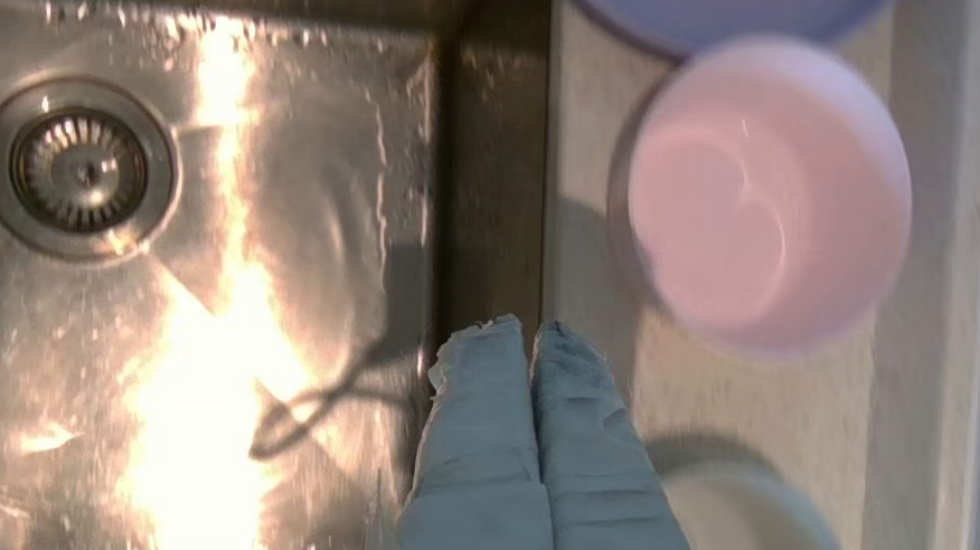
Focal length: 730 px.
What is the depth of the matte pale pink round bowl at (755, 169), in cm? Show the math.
Physical size ≈ 12.2 cm
Edges: (700, 59), (838, 335)
Size in pixels = √((838 − 700)² + (335 − 59)²) = 309 px
Depth = focal length × physical size / size in pixels = 730 × 12.2 / 309 = 28.8 cm
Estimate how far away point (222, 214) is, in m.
0.51
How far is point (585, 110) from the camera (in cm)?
31.7
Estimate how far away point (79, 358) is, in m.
0.49
